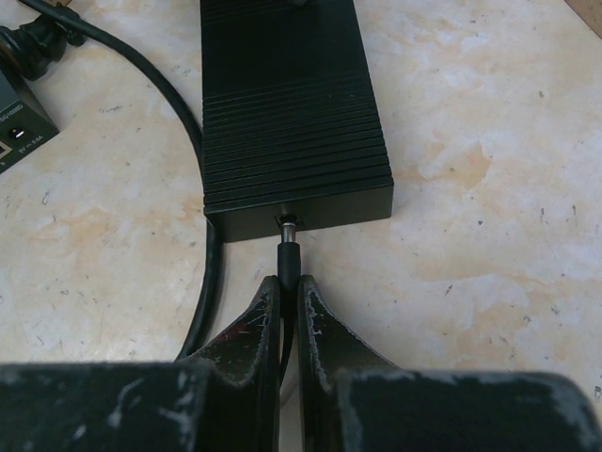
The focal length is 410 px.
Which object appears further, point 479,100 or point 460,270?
point 479,100

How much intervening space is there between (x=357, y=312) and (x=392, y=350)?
18mm

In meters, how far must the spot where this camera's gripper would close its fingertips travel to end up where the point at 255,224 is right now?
0.026

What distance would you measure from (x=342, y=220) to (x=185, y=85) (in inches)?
4.15

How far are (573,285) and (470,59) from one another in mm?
105

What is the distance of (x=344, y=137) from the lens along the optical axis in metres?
0.145

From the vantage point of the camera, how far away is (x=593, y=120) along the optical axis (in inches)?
6.37

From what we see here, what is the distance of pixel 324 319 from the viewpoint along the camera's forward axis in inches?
4.00

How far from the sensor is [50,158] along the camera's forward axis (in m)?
0.192

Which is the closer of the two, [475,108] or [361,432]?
[361,432]

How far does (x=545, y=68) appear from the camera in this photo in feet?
0.569

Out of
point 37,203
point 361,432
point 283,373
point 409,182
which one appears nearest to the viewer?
point 361,432

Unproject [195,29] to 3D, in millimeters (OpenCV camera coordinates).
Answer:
(-54, -101, 209)

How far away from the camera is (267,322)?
0.328 ft

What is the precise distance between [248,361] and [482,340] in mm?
96

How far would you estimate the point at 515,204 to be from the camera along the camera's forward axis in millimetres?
154

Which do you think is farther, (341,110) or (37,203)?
(37,203)

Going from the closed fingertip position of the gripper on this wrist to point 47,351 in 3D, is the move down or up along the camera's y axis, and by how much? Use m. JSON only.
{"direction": "down", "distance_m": 0.027}

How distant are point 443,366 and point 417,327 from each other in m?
0.015

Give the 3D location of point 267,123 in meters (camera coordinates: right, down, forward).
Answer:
(-0.012, -0.038, 0.152)

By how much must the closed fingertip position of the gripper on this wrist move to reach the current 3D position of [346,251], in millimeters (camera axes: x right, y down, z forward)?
(20, -12, 7)

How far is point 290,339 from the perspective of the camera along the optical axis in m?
0.102

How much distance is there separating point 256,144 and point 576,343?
0.130 m

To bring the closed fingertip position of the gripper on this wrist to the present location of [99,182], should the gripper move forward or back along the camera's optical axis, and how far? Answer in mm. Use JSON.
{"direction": "forward", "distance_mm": 34}

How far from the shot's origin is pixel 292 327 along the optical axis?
0.325 ft

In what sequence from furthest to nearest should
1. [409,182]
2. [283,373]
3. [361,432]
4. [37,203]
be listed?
[37,203]
[409,182]
[283,373]
[361,432]

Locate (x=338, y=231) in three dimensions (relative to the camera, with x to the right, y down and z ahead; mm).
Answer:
(15, 2, 159)
